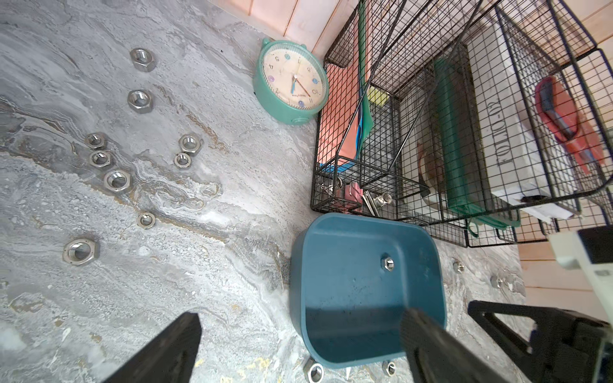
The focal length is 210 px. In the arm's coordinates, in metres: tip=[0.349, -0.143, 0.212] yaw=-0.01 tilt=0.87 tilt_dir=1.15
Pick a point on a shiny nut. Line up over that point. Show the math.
Shiny nut: pixel (118, 177)
Going straight down, the gripper lands at: (233, 285)
Gap right in the picture: about -0.137 m
Gap up in the picture: about 0.112 m
Picture right, in the arm's axes = (cos(yaw), sin(yaw)) = (cos(-0.01), sin(-0.01)) = (1.000, -0.010)
Picture up, in the arm's axes = (-sin(yaw), cos(yaw)) = (0.010, 1.000)
Move = gap right * picture right + gap up * picture up = -0.137 * (1.000, -0.010) + 0.112 * (0.010, 1.000) = (-0.136, 0.113) m
New position = tip + move = (0.349, -0.143) + (-0.136, 0.113) = (0.213, -0.030) m
Distance to move = sqrt((-0.136)^2 + 0.113^2) = 0.177 m
Lined up before moving (within 0.02 m)? 0.177 >= 0.02, so no
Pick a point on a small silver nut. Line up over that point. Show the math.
Small silver nut: pixel (79, 250)
Going straight down, the gripper lands at: (233, 285)
Gap right in the picture: about -0.153 m
Gap up in the picture: about 0.035 m
Picture right, in the arm's axes = (cos(yaw), sin(yaw)) = (cos(-0.01), sin(-0.01)) = (1.000, -0.010)
Picture up, in the arm's axes = (-sin(yaw), cos(yaw)) = (0.010, 1.000)
Move = gap right * picture right + gap up * picture up = -0.153 * (1.000, -0.010) + 0.035 * (0.010, 1.000) = (-0.153, 0.037) m
New position = tip + move = (0.349, -0.143) + (-0.153, 0.037) = (0.196, -0.106) m
Distance to move = sqrt((-0.153)^2 + 0.037^2) = 0.157 m
Lined up before moving (within 0.02 m)? 0.157 >= 0.02, so no
